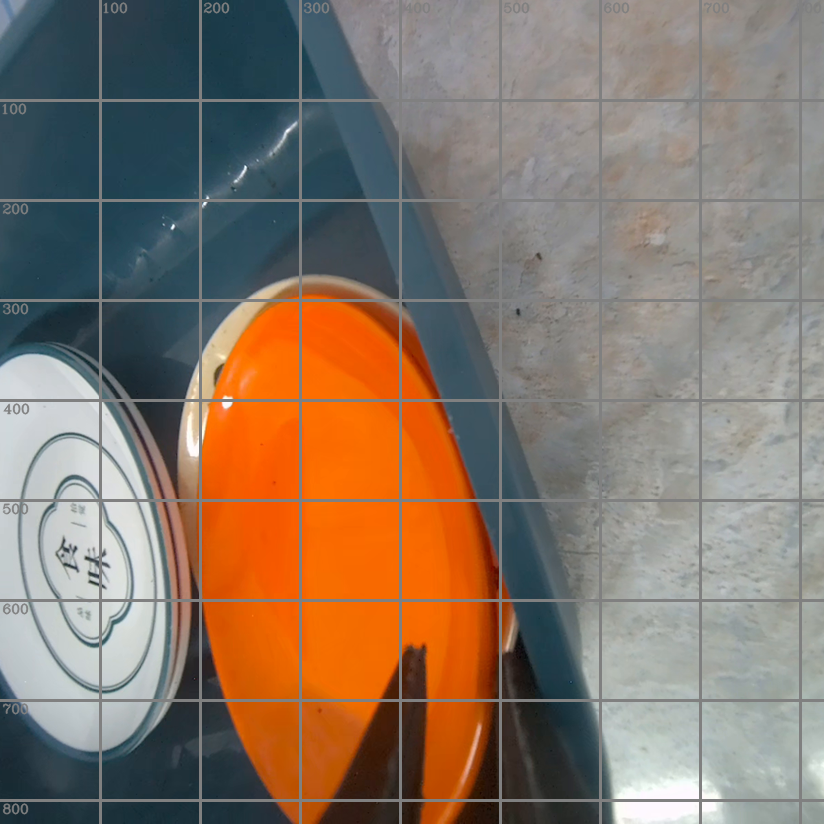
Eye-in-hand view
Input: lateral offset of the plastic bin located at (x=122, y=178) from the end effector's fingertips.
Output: Left 4.9 inches.
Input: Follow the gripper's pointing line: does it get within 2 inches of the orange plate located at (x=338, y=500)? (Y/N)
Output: Y.
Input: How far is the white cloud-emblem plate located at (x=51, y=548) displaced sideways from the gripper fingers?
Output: Left 8.2 inches.
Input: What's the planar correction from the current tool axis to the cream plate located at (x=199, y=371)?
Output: Left 3.7 inches; up 0.9 inches.
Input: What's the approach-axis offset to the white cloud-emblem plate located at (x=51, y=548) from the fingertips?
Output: 4.9 inches.
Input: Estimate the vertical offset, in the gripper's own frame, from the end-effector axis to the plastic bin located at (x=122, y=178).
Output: Up 3.3 inches.
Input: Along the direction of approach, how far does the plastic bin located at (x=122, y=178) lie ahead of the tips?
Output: 5.2 inches.
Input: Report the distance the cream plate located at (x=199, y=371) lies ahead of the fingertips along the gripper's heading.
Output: 3.9 inches.
